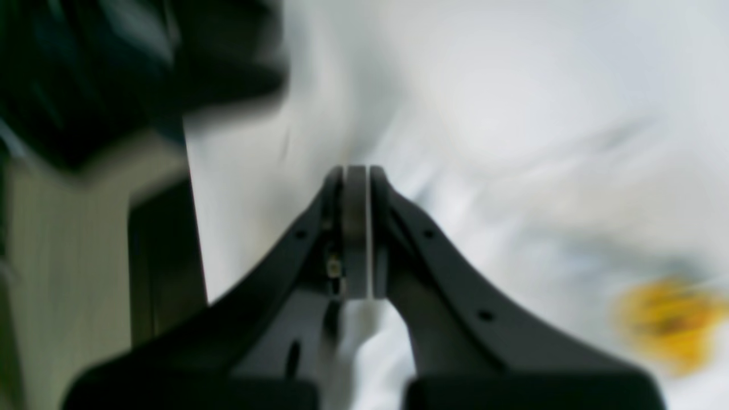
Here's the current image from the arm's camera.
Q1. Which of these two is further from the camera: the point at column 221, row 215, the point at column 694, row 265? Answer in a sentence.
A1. Comparing how far the point at column 221, row 215 and the point at column 694, row 265 are from the camera, the farther is the point at column 221, row 215.

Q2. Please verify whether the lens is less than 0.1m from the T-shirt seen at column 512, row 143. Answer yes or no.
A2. No.

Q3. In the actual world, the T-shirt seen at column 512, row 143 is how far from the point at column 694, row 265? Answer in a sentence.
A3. The actual distance between the T-shirt seen at column 512, row 143 and the point at column 694, row 265 is close to 0.105m.

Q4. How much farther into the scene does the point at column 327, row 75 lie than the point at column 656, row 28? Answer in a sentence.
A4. Along the optical axis, the point at column 327, row 75 lies beyond the point at column 656, row 28 by 0.074m.

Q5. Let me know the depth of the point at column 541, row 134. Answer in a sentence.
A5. Seen from the camera, the point at column 541, row 134 lies at a depth of 0.183m.

